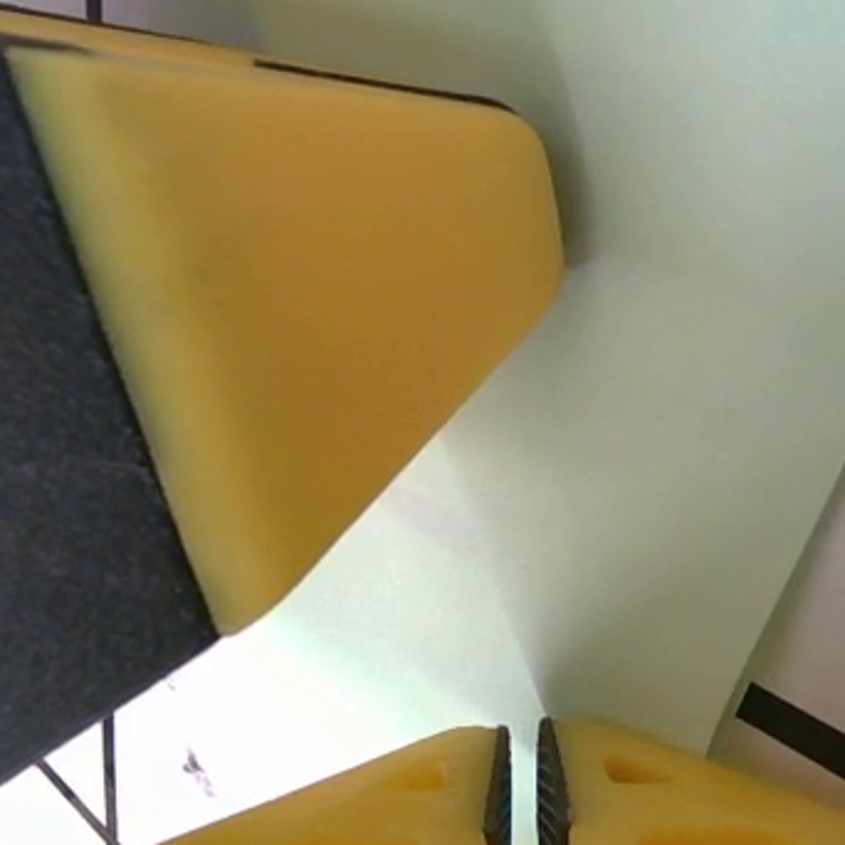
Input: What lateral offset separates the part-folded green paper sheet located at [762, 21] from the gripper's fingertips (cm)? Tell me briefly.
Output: Around 1.6 cm right.
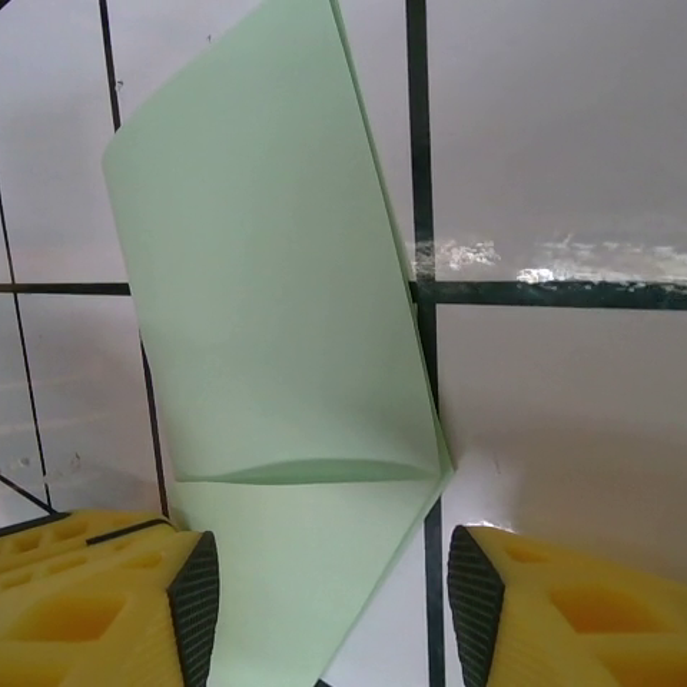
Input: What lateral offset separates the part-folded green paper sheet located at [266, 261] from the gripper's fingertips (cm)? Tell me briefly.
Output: Around 1.5 cm left.
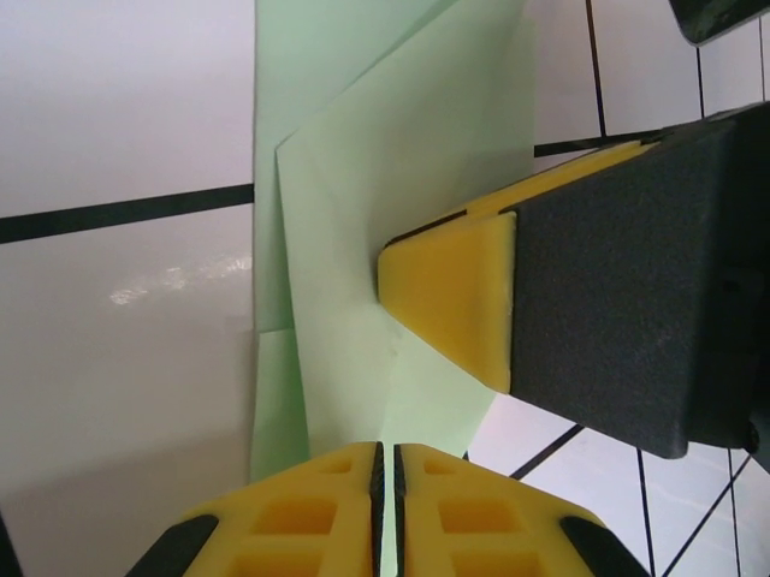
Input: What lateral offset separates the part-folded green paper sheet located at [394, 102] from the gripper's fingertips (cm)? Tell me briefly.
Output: Around 0.1 cm right.
